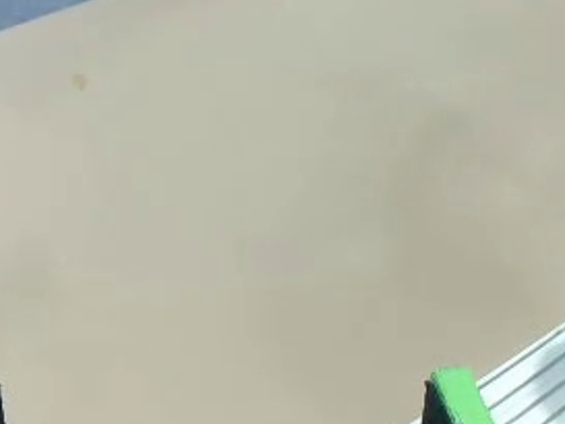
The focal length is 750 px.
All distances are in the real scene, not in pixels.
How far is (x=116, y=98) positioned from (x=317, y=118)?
230mm

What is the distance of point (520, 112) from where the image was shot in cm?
93.0

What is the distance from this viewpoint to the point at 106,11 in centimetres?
85.4

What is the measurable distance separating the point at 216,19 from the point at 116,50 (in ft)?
0.424

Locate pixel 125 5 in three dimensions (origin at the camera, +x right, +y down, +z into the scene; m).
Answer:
(-0.186, -0.248, 0.864)

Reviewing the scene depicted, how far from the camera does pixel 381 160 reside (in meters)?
0.857

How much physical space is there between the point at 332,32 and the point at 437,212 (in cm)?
25.9

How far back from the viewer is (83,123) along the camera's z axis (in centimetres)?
79.3

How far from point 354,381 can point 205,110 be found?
0.337 m

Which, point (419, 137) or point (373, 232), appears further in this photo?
point (419, 137)

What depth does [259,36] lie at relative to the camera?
88.6 cm

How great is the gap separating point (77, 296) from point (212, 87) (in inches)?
11.22

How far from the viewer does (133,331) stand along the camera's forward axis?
0.719 metres

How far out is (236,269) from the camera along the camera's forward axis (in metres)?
0.768

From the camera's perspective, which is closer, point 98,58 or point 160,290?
point 160,290

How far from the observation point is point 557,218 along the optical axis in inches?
34.76

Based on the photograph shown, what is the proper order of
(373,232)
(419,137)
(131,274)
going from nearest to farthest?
(131,274), (373,232), (419,137)

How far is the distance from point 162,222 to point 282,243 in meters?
0.128

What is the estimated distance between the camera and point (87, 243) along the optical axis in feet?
2.439

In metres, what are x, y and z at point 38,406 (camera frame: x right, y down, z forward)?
(-0.229, 0.187, 0.670)

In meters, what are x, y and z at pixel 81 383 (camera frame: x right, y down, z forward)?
(-0.190, 0.166, 0.689)

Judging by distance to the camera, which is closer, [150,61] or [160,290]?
[160,290]

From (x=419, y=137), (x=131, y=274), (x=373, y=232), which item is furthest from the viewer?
(x=419, y=137)
